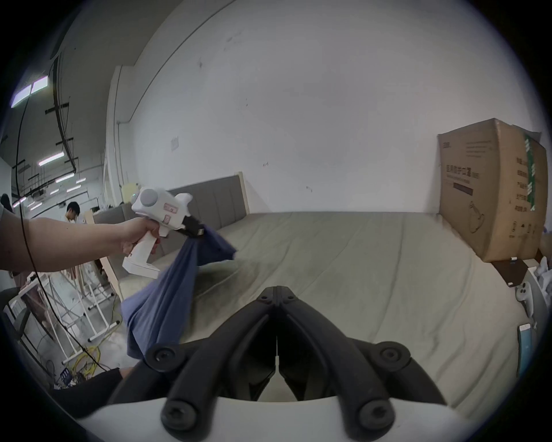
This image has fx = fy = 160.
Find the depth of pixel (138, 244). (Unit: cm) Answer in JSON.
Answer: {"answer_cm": 26.6}
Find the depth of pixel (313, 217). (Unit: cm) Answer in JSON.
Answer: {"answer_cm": 102.0}
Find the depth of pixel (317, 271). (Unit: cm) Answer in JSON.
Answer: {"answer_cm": 48.8}
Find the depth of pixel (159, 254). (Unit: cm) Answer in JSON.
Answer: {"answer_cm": 76.8}
